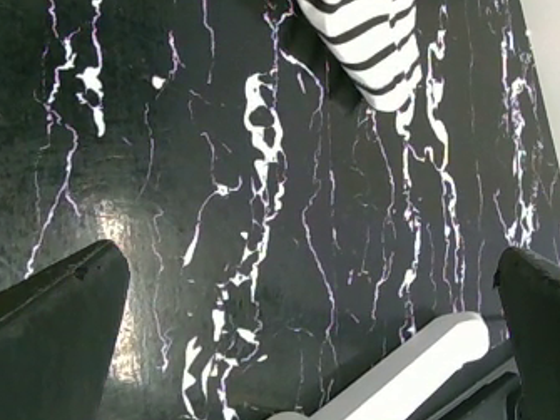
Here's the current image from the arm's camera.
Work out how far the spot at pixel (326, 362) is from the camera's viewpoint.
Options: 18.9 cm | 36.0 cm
36.0 cm
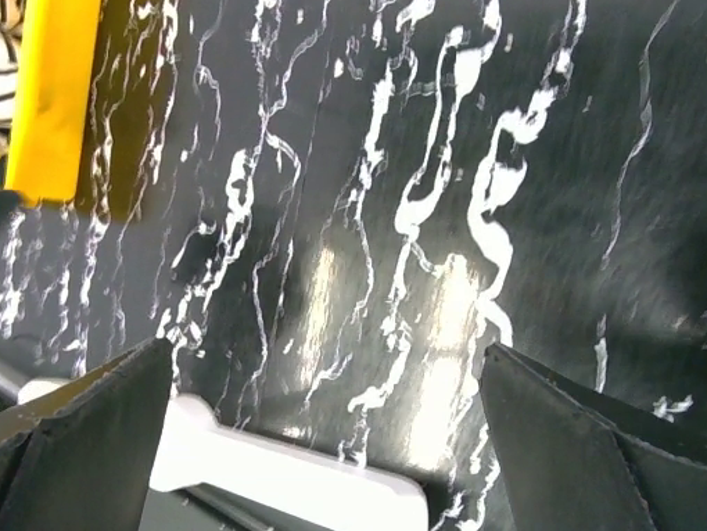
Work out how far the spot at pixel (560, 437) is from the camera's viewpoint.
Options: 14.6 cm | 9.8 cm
9.8 cm
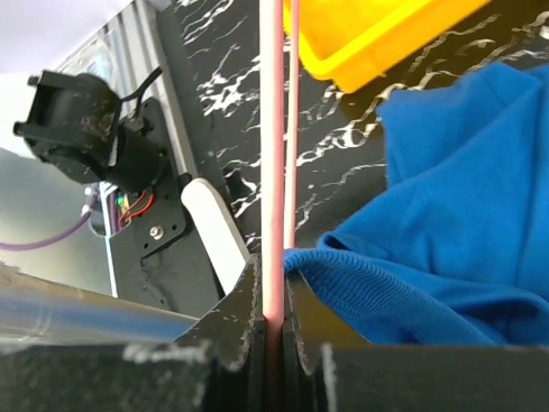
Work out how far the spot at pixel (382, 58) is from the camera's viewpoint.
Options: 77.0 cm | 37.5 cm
37.5 cm
